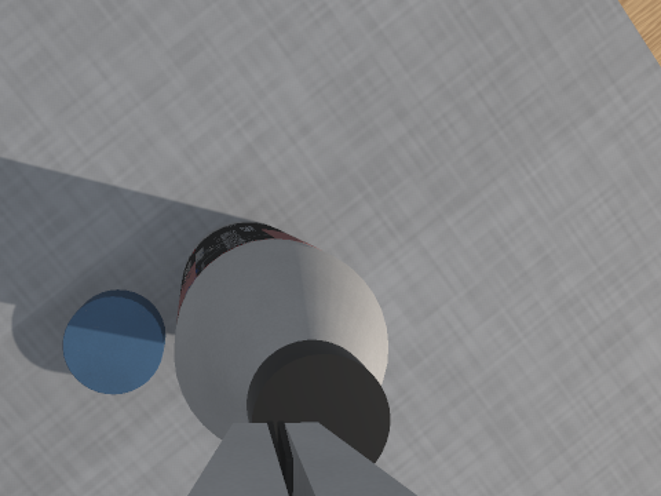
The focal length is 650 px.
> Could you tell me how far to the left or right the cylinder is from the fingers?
6.2 cm to the left
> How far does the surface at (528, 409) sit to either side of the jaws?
15.7 cm to the right
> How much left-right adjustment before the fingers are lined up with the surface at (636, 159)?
21.3 cm to the right
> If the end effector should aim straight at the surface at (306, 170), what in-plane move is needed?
3.3 cm to the right; 5.4 cm up
